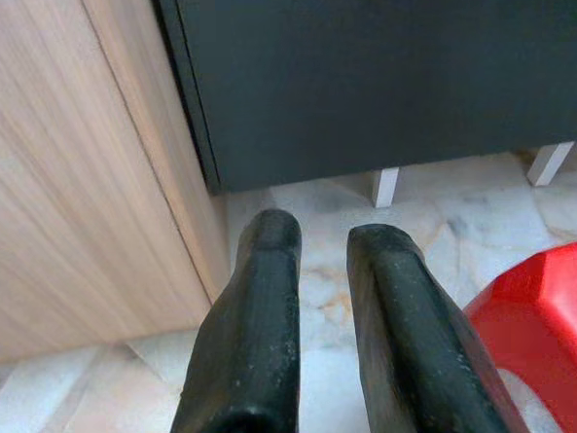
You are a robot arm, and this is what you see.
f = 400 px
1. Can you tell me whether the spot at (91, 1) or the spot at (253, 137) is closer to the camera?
spot at (91, 1)
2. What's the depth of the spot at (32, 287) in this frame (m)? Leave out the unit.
0.487
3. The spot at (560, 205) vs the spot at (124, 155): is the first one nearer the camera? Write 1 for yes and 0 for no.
0
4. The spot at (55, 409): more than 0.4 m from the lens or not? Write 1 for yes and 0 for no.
1
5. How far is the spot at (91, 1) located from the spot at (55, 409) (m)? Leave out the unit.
0.651
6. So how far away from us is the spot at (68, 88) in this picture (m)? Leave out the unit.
0.308
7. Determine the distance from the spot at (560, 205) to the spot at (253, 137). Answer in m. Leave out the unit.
0.745
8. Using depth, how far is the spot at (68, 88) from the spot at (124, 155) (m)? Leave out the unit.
0.074
